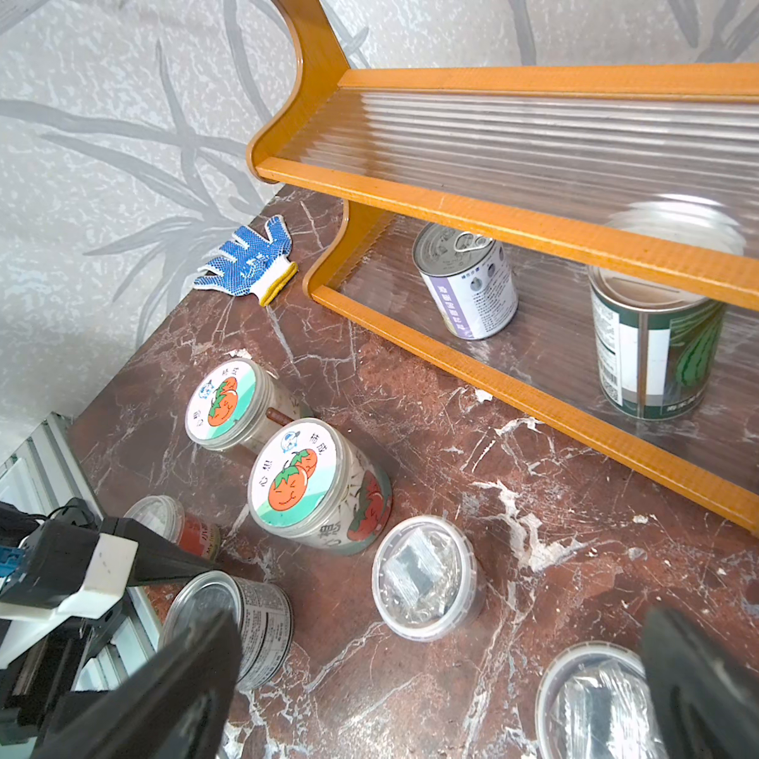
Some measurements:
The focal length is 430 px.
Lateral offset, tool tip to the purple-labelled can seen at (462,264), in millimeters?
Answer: Right 16 mm
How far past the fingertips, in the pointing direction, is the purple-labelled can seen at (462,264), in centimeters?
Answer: 28.2 cm
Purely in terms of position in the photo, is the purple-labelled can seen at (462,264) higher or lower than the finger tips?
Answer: Higher
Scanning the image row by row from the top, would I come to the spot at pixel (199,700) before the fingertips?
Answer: No
